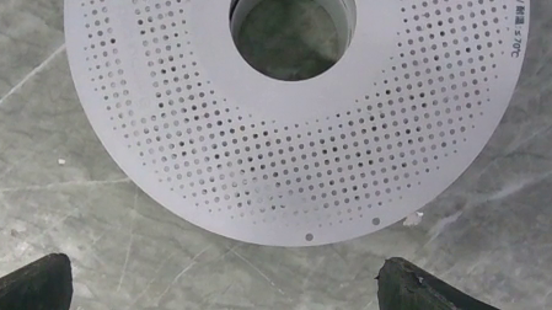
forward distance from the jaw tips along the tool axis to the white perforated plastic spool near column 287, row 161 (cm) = 8.3
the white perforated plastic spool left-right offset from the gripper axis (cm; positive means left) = -2.4
